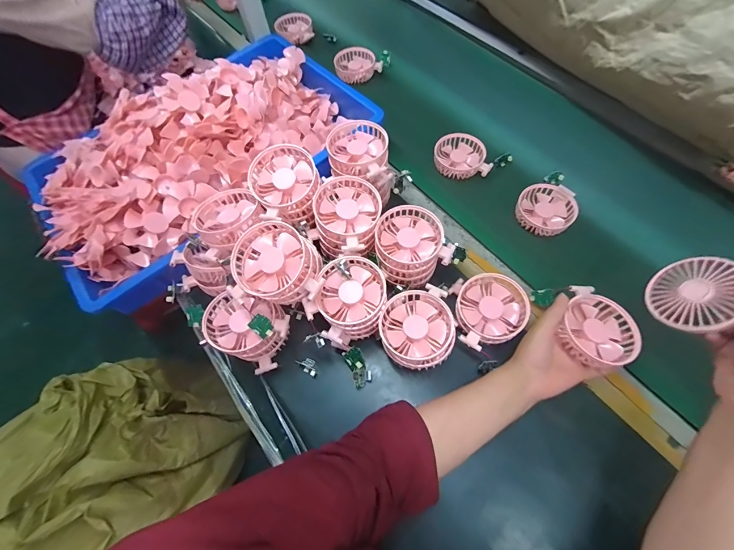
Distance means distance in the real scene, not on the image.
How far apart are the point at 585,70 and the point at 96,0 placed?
924mm

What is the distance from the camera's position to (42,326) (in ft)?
4.494

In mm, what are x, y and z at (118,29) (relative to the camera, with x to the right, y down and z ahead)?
(-464, -459, 615)

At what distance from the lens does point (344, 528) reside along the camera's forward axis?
0.277m

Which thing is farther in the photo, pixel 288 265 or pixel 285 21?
pixel 285 21

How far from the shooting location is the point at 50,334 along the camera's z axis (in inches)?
54.93

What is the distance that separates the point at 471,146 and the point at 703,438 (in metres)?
0.518

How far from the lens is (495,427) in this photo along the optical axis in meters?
0.388

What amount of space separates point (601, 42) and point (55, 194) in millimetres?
981

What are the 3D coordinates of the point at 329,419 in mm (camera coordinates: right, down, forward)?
(-53, 204, 464)

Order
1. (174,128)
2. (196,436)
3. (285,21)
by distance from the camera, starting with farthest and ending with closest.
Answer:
(196,436) → (285,21) → (174,128)

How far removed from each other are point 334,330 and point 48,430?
81.2 cm

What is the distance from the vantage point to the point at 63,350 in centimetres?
143.3

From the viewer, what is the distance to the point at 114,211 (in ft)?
1.612

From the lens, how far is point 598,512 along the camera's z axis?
36.7 cm

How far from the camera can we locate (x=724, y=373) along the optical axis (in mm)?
333

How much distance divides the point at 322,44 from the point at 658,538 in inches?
41.38

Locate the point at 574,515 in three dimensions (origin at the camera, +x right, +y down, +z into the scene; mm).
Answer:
(236, 274, 375)

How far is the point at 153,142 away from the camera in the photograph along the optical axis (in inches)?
20.56

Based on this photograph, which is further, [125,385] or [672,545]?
[125,385]

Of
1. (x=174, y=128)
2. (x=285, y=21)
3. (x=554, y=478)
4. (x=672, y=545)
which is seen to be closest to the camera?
(x=672, y=545)

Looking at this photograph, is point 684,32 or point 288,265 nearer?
point 288,265

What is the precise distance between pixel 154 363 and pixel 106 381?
0.739 feet
